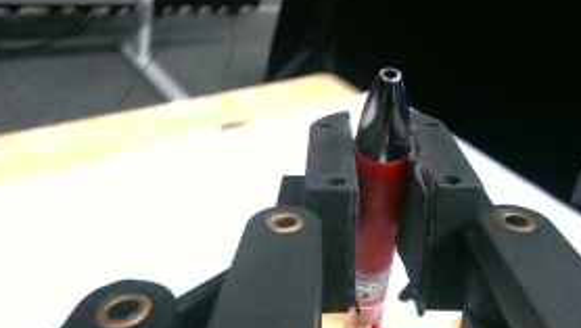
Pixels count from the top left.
The spot at pixel (x=435, y=253) and the spot at pixel (x=201, y=260): which is further from the camera? Answer: the spot at pixel (x=201, y=260)
Depth estimate for the spot at pixel (x=540, y=318), please. No need to be exact. Don't use digits. Answer: two inches
How far does the camera sit from the spot at pixel (x=21, y=113)? No need to be exact. Don't use digits. Answer: fifty-seven inches
nearer the camera? the spot at pixel (x=19, y=65) or the spot at pixel (x=143, y=157) Answer: the spot at pixel (x=143, y=157)
Estimate depth: the spot at pixel (x=164, y=216). No need to be exact. Don't use digits. Answer: fifteen inches
Report the point-to-point distance between the spot at pixel (x=164, y=216) and the spot at pixel (x=143, y=157). No need to be exact. Don't use digits. Answer: three inches
